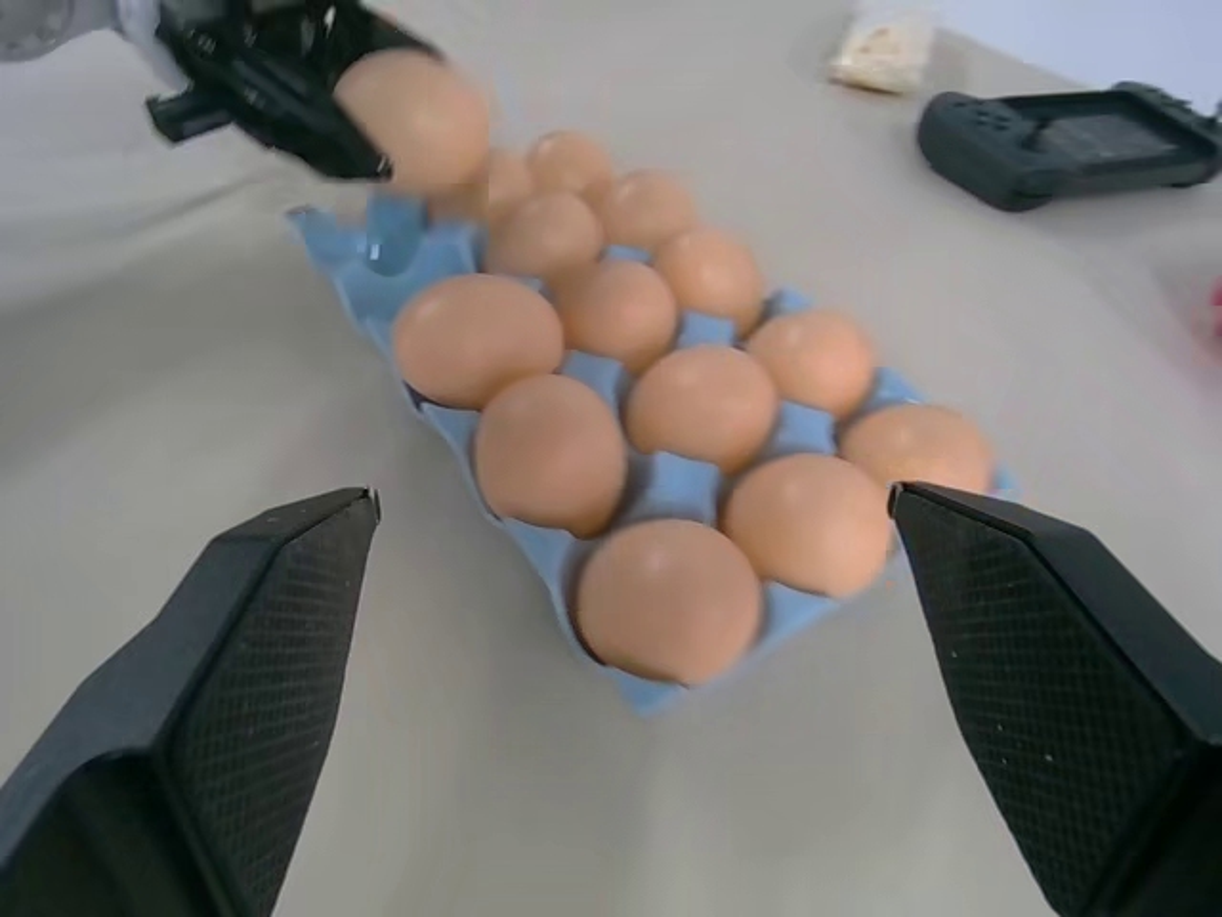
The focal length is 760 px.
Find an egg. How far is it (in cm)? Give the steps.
Pixel: (669, 610)
Opposite edges: (577, 584), (760, 615)
Apparent size = sqrt((760 - 577)^2 + (615 - 584)^2) = 186 px
True size ≈ 4.3 cm
Depth = focal length * true size / apparent size = 760 * 4.3 / 186 = 17.6 cm
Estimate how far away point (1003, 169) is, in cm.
41.1
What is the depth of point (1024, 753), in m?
0.072
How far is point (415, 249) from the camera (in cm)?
29.3
